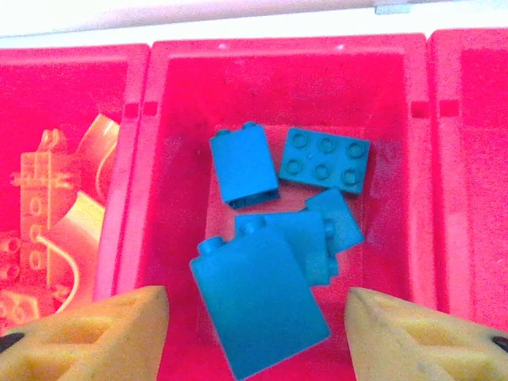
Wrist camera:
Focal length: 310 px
Q1. What's the tool-frame vertical offset between the gripper's line and the blue lego at pixel (254, 294) in m? Reply in plain English.
A1. Roughly 0.001 meters up.

